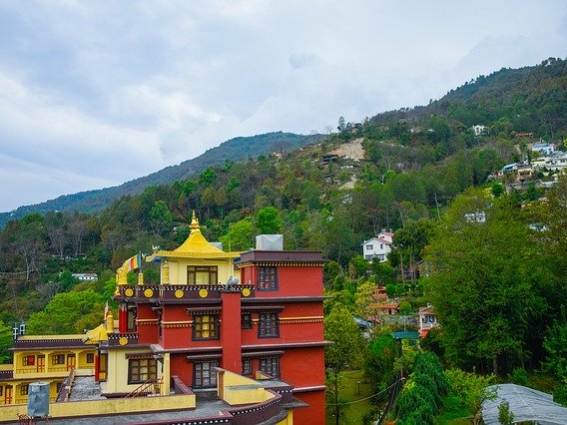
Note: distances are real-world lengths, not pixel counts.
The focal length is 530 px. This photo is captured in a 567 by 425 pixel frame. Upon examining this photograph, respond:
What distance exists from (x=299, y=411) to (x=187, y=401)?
8474 mm

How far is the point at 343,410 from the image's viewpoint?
28.6 meters

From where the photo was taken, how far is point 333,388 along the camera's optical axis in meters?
30.5

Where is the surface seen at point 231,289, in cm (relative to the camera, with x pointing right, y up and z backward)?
(-215, -318, -2172)

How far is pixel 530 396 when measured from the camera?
806 inches

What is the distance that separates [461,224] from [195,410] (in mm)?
20355

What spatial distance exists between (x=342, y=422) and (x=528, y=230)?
14816 millimetres

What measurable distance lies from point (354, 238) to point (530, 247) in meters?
38.6

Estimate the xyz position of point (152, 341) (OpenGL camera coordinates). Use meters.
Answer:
(-5.68, -5.59, -22.78)

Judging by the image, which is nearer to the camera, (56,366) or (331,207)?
(56,366)

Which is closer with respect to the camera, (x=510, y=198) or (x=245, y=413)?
(x=245, y=413)

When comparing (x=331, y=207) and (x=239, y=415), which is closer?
(x=239, y=415)

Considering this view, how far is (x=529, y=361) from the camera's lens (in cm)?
2867

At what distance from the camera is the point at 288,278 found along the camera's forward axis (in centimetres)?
2398

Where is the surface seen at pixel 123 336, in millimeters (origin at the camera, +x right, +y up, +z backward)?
(-6697, -5198, -21986)

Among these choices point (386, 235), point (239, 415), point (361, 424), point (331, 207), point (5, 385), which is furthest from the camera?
point (331, 207)

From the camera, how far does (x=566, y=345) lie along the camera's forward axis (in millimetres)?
24933

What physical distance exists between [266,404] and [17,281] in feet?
238

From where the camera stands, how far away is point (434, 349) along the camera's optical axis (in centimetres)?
3247

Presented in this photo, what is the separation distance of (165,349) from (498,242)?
18113 mm

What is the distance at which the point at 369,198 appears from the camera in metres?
75.3

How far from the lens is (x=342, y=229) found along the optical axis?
213 feet

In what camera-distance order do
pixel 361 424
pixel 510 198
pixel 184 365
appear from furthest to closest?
pixel 510 198 > pixel 361 424 > pixel 184 365
